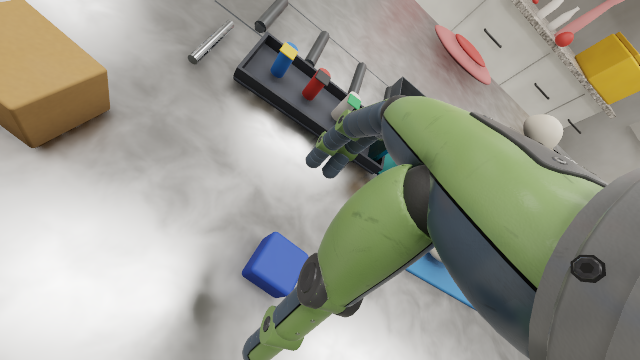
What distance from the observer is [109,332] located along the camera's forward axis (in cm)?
26.1

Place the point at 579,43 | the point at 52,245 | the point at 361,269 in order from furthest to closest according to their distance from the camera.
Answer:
the point at 579,43 → the point at 52,245 → the point at 361,269

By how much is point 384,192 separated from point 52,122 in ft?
1.177

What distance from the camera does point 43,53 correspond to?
261 millimetres

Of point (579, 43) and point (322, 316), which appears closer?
point (322, 316)

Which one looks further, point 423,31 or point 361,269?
point 423,31

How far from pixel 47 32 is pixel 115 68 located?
0.095 m

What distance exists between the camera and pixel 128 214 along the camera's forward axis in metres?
0.307

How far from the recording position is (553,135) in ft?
3.695

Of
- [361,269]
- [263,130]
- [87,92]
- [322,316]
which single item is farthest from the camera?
[263,130]

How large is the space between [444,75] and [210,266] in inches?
40.29

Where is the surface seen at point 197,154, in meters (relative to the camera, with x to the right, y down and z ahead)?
(-0.170, -0.035, 0.378)

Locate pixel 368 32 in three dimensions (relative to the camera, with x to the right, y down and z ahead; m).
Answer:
(0.145, -0.440, 0.812)

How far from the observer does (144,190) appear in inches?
12.82

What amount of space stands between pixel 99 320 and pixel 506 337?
1.109ft

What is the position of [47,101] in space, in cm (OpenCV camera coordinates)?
(-25.5, -7.4, 25.5)

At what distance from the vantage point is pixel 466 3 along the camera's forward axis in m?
2.668

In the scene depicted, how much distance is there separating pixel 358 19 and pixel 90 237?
83.2 centimetres

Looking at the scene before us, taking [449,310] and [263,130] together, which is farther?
[449,310]

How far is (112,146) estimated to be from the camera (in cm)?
32.6

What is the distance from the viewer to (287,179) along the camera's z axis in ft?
1.453

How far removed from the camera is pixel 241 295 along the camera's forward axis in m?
0.337

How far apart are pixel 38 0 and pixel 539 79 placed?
397.1 centimetres
